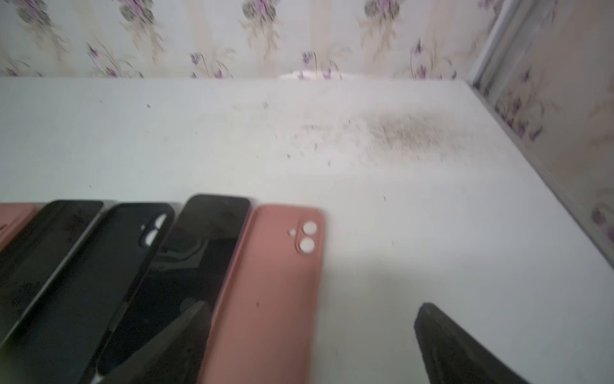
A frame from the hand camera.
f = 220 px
Measured against the claw, the soft salmon-pink phone case near (259, 343) lies left.
From the fingertips, the distance to the black phone case near (54, 343) comes to 0.205 metres.
Seen from the wrist camera, the soft salmon-pink phone case near (259, 343) sits off the gripper axis vertically, at 0.075 metres down.
The gripper's remaining advance to be level with the soft salmon-pink phone case near (259, 343) is 0.031 metres.
